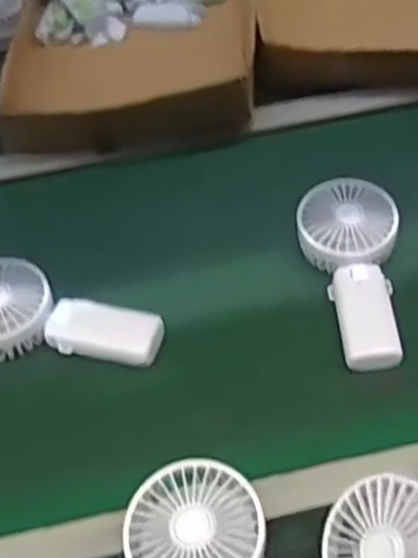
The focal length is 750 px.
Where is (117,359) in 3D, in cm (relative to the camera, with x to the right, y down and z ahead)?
(-7.4, 6.5, 61.4)

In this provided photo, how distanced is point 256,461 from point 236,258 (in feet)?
1.018

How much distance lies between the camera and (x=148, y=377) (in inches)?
24.44

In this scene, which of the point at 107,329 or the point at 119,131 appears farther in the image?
the point at 119,131

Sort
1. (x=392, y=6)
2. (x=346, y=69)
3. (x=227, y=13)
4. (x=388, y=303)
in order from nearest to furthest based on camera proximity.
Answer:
(x=388, y=303)
(x=346, y=69)
(x=227, y=13)
(x=392, y=6)

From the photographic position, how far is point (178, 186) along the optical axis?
85.5 centimetres

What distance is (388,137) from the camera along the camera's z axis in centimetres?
82.5

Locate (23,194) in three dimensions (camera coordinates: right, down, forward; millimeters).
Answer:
(-202, -92, 827)

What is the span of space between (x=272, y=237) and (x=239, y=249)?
1.64 inches

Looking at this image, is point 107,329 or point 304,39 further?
point 304,39

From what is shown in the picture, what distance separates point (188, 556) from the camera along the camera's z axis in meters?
0.459

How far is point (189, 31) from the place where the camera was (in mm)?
895

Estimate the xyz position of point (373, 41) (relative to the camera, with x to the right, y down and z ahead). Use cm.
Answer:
(26.1, -37.7, 116.9)

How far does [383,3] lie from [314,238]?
65.9 centimetres

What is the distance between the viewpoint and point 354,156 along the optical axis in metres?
0.835

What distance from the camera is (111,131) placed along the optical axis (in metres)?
0.823

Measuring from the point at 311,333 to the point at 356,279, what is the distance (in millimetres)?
62

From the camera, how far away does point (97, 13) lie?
0.965 meters

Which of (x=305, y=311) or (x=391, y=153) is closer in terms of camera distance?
(x=305, y=311)

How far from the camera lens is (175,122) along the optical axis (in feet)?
2.711

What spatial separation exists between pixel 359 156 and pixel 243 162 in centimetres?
13.2

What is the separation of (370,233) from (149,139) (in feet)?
1.005

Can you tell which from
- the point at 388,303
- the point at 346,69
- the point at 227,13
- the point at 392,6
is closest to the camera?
the point at 388,303
